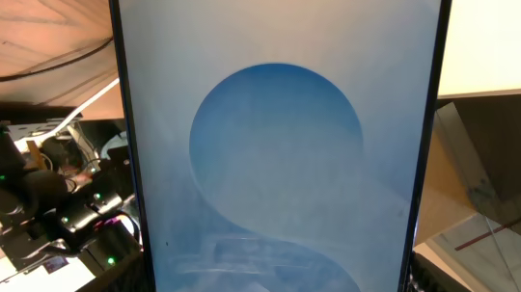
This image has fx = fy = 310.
How far the fingers are from the phone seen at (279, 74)?
Answer: 57 mm
